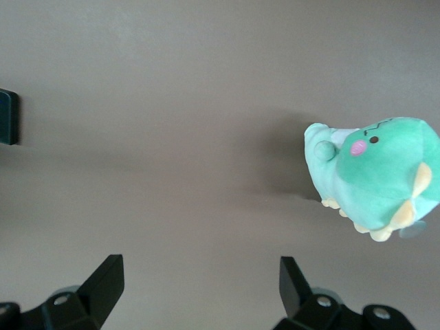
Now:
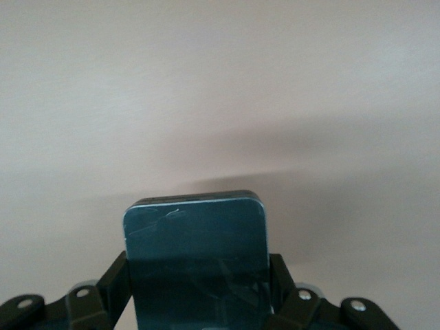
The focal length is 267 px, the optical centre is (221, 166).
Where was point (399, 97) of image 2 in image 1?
[206, 52]
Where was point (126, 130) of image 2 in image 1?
[51, 20]
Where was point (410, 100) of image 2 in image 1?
[212, 56]
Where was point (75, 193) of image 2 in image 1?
[15, 48]
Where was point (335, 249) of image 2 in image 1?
[154, 129]
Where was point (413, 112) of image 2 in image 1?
[212, 63]
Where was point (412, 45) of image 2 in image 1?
[219, 24]
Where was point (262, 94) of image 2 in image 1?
[130, 25]
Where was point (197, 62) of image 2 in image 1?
out of view
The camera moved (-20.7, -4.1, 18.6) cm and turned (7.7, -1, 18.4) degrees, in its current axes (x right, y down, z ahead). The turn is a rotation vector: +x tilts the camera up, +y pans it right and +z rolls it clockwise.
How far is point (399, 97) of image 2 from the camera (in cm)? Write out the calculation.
Match in image 1: (206, 52)
Lens distortion: small
With the camera's turn undone = (206, 52) rotated by (-7.7, 1, -18.4) degrees = (183, 101)
Disparity in x = 183 - 399 = -216 px
Pixels from centre = 183 - 221 = -38 px
Depth = (focal length * move right - pixels from centre * move ahead) / disparity = (267 * (-20.7) - (-38) * 18.6) / (-216) = (-5526.9 - (-706.8)) / (-216) = -4820.1 / (-216) = 22.3 cm
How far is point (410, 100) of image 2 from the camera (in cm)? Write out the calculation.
Match in image 1: (212, 56)
Lens distortion: small
With the camera's turn undone = (212, 56) rotated by (-7.7, 1, -18.4) degrees = (190, 103)
Disparity in x = 190 - 410 = -220 px
Pixels from centre = 190 - 221 = -31 px
Depth = (focal length * move right - pixels from centre * move ahead) / disparity = (267 * (-20.7) - (-31) * 18.6) / (-220) = (-5526.9 - (-576.6)) / (-220) = -4950.3 / (-220) = 22.5 cm
